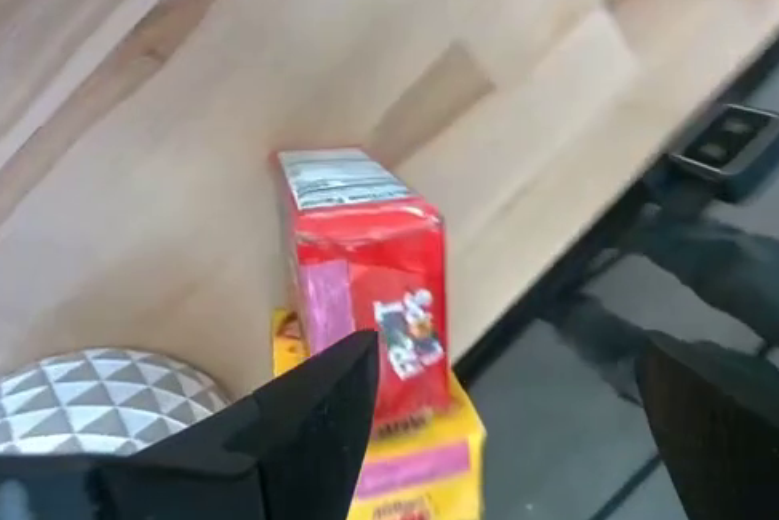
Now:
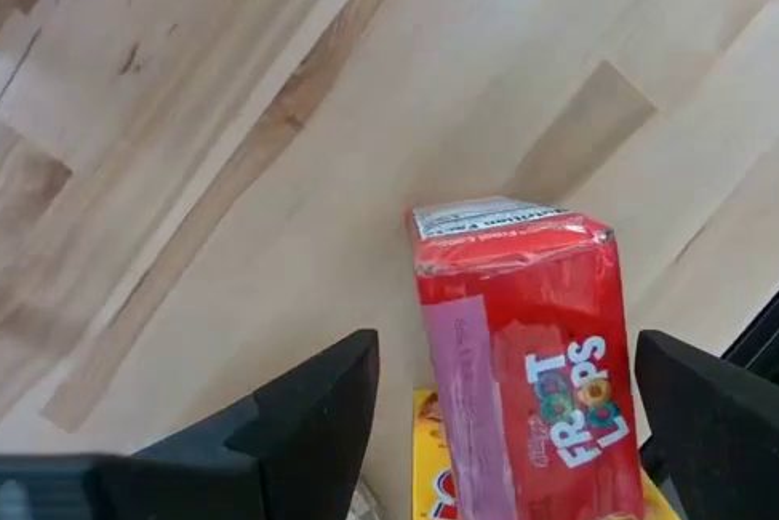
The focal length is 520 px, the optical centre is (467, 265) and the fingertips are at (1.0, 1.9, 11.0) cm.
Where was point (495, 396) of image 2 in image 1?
[351, 329]
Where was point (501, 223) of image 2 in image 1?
[362, 199]
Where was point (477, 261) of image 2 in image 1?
[342, 234]
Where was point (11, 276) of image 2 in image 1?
out of view
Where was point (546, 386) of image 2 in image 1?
[388, 323]
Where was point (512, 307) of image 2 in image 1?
[365, 269]
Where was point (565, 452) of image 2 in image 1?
[398, 367]
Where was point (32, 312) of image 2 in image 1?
out of view
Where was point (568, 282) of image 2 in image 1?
[408, 251]
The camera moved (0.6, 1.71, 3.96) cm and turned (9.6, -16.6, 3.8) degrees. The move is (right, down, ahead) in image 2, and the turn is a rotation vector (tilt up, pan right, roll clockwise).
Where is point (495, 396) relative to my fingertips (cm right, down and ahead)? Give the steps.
Same point in image 1: (351, 329)
Lens distortion: small
With the camera's turn undone = (351, 329) rotated by (-9.6, 16.6, -3.8) degrees = (510, 421)
Disparity in y = 421 - 396 = 25 px
Pixels from centre = 421 - 265 = 156 px
Depth = (focal length · move down - pixels from centre · move ahead) / disparity = (520 · 1.71 - 156 · 3.96) / 25 = (889.2 - 617.76) / 25 = 271.44 / 25 = 10.9 cm
Right of the camera = (x - centre x) · depth / focal length = (495 - 467) · 10.9 / 520 = 0.6 cm
Down from the camera = (y - centre y) · depth / focal length = (396 - 265) · 10.9 / 520 = 2.7 cm
Offset = (right, down, depth) - fingertips = (0.6, 2.7, 10.9) - (1.0, 1.9, 11.0) = (-0.4, 0.8, -0.1) cm
Between the fingers? yes
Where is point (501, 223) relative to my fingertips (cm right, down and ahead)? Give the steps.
Same point in image 1: (362, 199)
Lens distortion: small
With the camera's turn undone = (362, 199) rotated by (-9.6, 16.6, -3.8) degrees = (513, 289)
Disparity in y = 289 - 223 = 66 px
Pixels from centre = 289 - 265 = 24 px
Depth = (focal length · move down - pixels from centre · move ahead) / disparity = (520 · 1.71 - 24 · 3.96) / 66 = (889.2 - 95.04) / 66 = 794.16 / 66 = 12.0 cm
Right of the camera = (x - centre x) · depth / focal length = (501 - 467) · 12.0 / 520 = 0.8 cm
Down from the camera = (y - centre y) · depth / focal length = (223 - 265) · 12.0 / 520 = -1.0 cm
Offset = (right, down, depth) - fingertips = (0.8, -1.0, 12.0) - (1.0, 1.9, 11.0) = (-0.2, -2.9, 1.0) cm
Between the fingers? no
